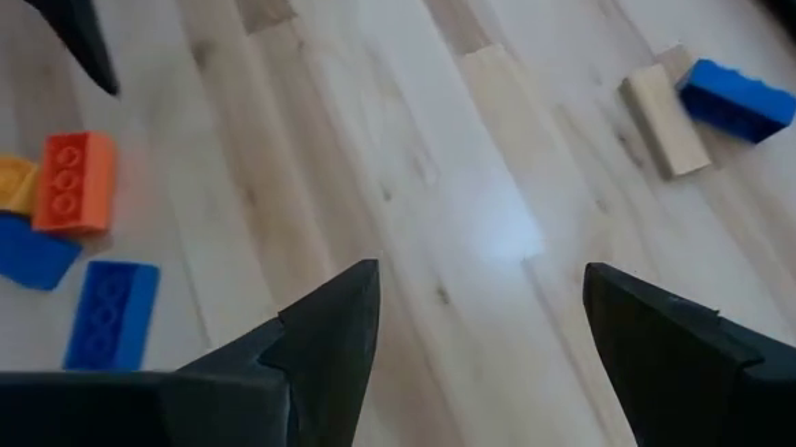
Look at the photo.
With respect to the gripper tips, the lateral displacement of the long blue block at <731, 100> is seventeen centimetres right.
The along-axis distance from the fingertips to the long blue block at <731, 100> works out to eighteen centimetres.
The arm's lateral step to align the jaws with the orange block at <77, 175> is twenty-five centimetres left.
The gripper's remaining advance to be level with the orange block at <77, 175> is eighteen centimetres.
